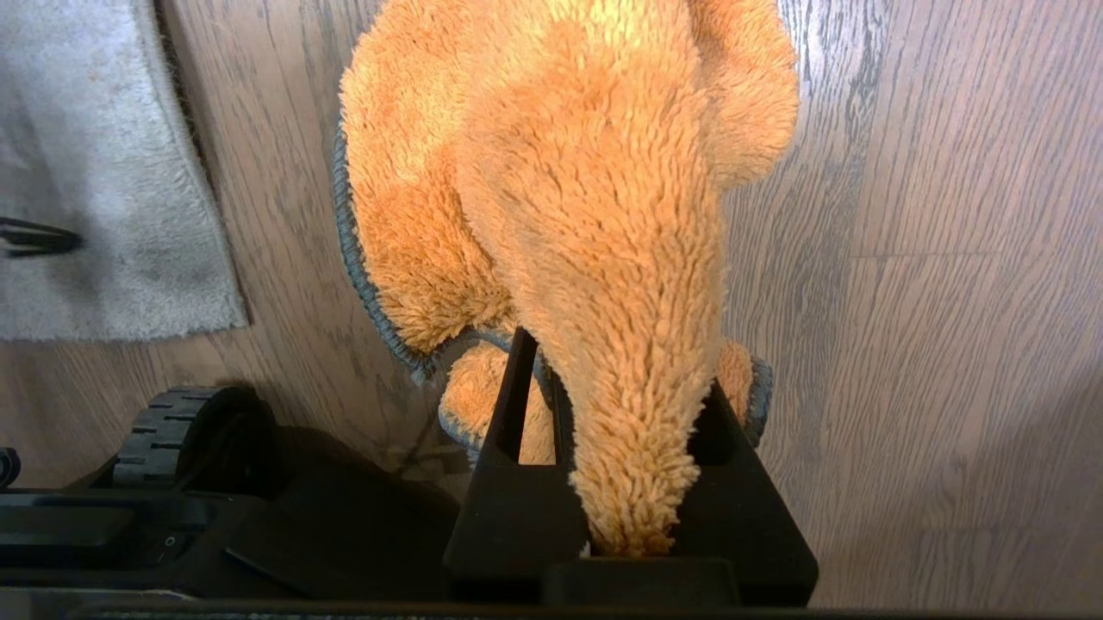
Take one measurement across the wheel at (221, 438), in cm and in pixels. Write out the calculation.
True size ≈ 12.1 cm
Edge pixels: (129, 435), (273, 441)
Size in pixels = √((273 - 129)² + (441 - 435)²) = 144 px
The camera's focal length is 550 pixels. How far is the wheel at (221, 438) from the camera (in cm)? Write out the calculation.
Distance from the camera = focal length × true size / size in pixels = 550 × 12.1 / 144 = 46.2 cm
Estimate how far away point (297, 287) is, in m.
0.488
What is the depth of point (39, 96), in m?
0.418
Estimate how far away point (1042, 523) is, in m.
0.579
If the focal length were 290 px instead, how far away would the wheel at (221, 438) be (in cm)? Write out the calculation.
Distance from the camera = focal length × true size / size in pixels = 290 × 12.1 / 144 = 24.4 cm
